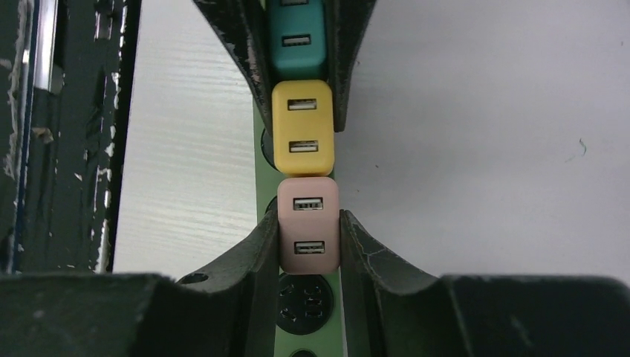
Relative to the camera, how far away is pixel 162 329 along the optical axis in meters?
0.04

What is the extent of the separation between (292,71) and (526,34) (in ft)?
0.58

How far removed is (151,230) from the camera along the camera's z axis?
22.0cm

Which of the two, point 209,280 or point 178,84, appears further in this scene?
point 178,84

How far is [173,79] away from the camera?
21.8cm

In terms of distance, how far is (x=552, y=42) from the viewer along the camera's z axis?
0.21 m

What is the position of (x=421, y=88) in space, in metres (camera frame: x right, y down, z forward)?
(0.073, -0.061, 0.215)

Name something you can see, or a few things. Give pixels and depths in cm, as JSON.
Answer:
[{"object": "empty round socket", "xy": [305, 297], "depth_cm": 17.8}, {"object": "pink plug", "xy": [309, 230], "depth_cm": 13.2}]

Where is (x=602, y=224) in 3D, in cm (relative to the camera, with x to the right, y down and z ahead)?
(19.4, 3.0, 21.4)

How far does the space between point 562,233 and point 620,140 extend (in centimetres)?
7.3

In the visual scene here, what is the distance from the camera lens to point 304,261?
0.13 meters

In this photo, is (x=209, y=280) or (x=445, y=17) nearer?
(x=209, y=280)

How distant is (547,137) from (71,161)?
0.32m

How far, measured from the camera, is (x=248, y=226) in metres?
0.22

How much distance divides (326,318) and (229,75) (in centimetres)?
16.6

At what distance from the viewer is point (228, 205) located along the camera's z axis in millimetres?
218

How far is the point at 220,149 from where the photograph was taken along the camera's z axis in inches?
8.59
